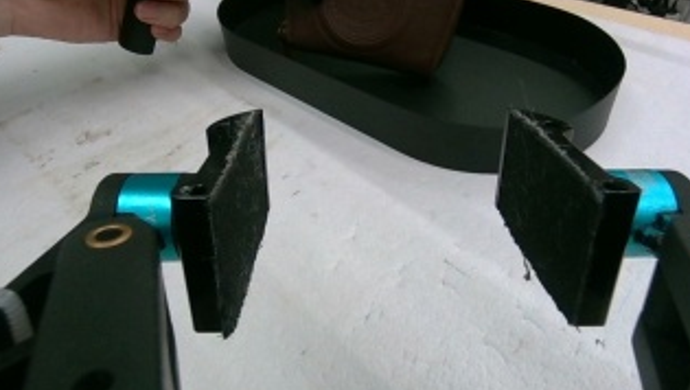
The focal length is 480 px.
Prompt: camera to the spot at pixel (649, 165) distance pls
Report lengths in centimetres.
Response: Its depth is about 24.0 cm.

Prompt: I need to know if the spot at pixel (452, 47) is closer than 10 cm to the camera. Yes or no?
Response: no

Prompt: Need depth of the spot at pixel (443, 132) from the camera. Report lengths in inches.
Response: 9.3 in from the camera.

